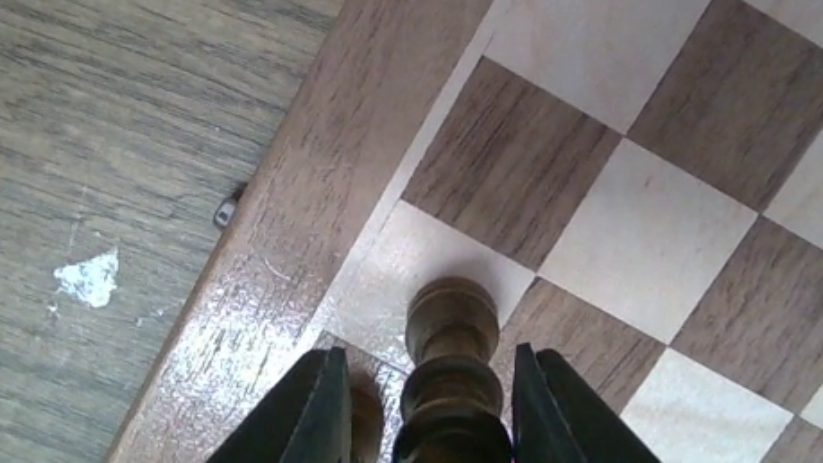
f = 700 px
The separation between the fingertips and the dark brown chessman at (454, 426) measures 0.007 meters.
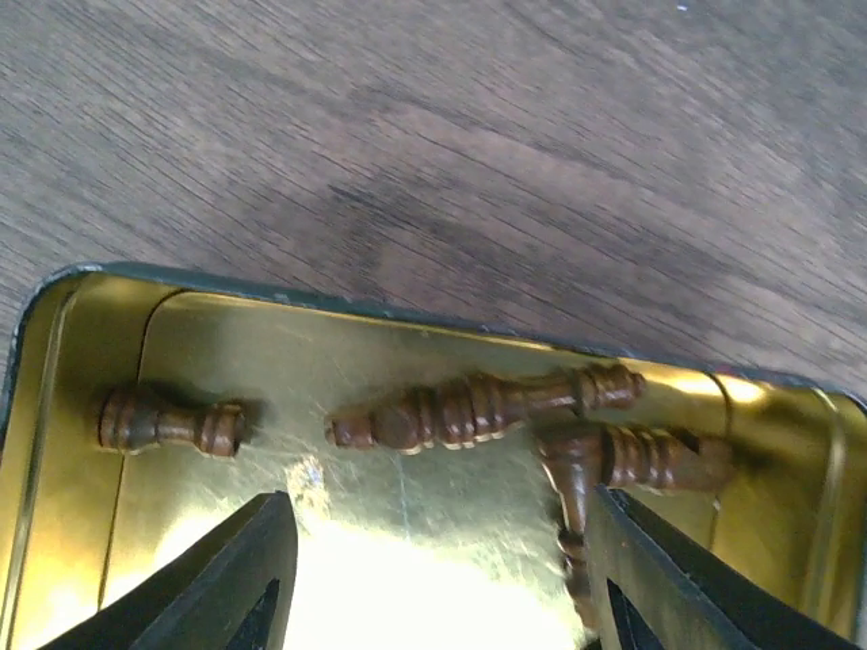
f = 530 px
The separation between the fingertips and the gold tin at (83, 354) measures 0.088 meters.
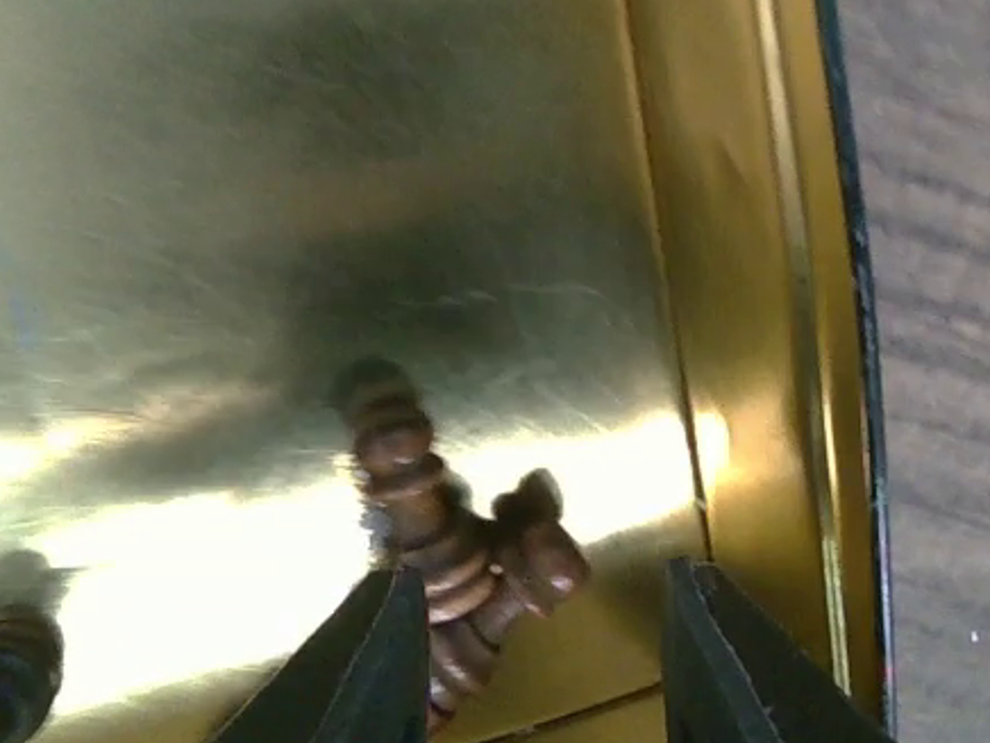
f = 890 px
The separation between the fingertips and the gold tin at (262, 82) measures 0.073 meters.
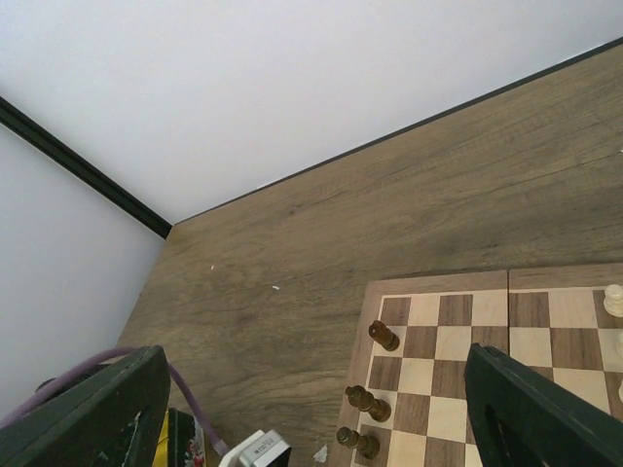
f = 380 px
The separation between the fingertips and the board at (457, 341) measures 0.268 meters.
